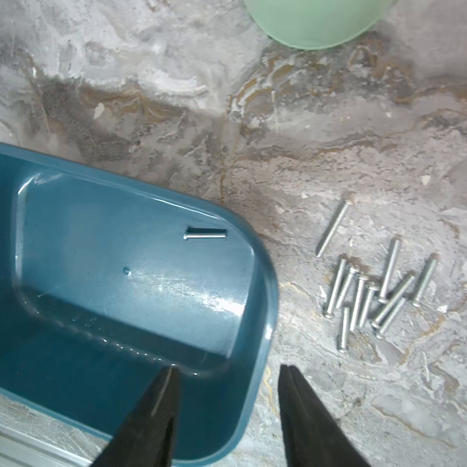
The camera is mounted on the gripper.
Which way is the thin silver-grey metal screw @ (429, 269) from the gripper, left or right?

right

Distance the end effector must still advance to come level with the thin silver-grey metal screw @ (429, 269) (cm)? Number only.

8.6

